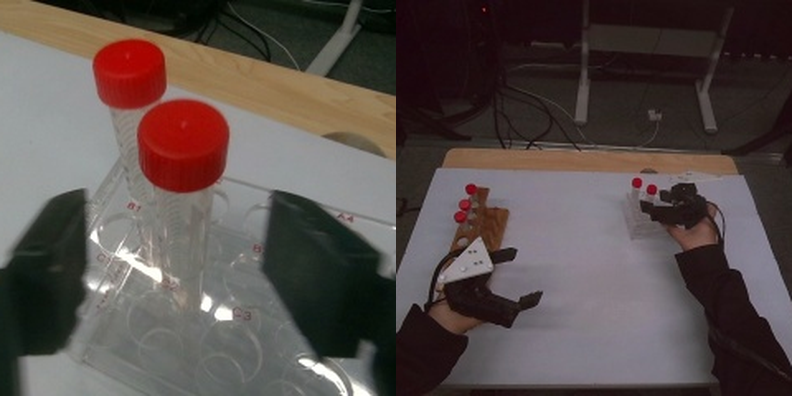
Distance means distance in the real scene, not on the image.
Prompt: Could you work out the distance between the spot at pixel x=27, y=326 and the spot at pixel x=43, y=61? A rough figure will do. Use a full sentence.
Response: The Euclidean distance from the spot at pixel x=27, y=326 to the spot at pixel x=43, y=61 measures 0.32m.

Prompt: how far apart the spot at pixel x=377, y=288 and the spot at pixel x=5, y=154
A rough figure will do. Use a full sentence.
Response: The segment joining the spot at pixel x=377, y=288 and the spot at pixel x=5, y=154 has a length of 0.25m.

Prompt: Need depth of the spot at pixel x=69, y=311 from the camera. A rough figure will do. Use a full sentence.
Response: From where the picture was taken, the spot at pixel x=69, y=311 is about 0.08m away.

